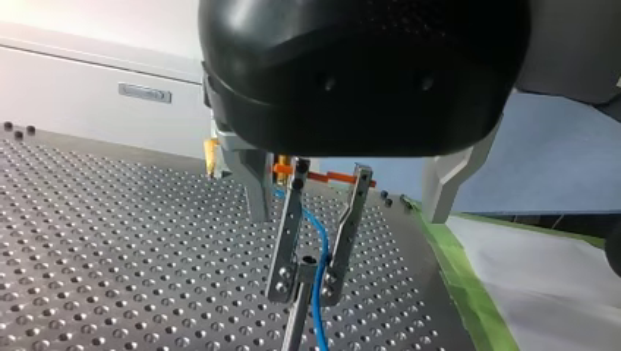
Input: Estimate depth: the forked metal clip at column 293, row 242. Answer in m. A rough figure will do. Answer in a sentence.
Output: From the viewpoint of this photo, the forked metal clip at column 293, row 242 is 0.18 metres away.
Input: Estimate depth: pixel column 204, row 132. Answer in m. A rough figure will do. Answer in a sentence.
Output: From the viewpoint of this photo, pixel column 204, row 132 is 1.09 metres away.
Input: Estimate depth: pixel column 465, row 234. Answer in m. A rough figure will do. Answer in a sentence.
Output: From the viewpoint of this photo, pixel column 465, row 234 is 0.59 metres away.
Input: Estimate depth: pixel column 173, row 91. Answer in m. A rough figure will do. Answer in a sentence.
Output: From the viewpoint of this photo, pixel column 173, row 91 is 1.05 metres away.
Input: Estimate depth: pixel column 470, row 206. Answer in m. A rough figure will do. Answer in a sentence.
Output: From the viewpoint of this photo, pixel column 470, row 206 is 0.69 metres away.
Input: Estimate depth: pixel column 303, row 252. Answer in m. A rough figure will do. Answer in a sentence.
Output: From the viewpoint of this photo, pixel column 303, row 252 is 0.44 metres away.
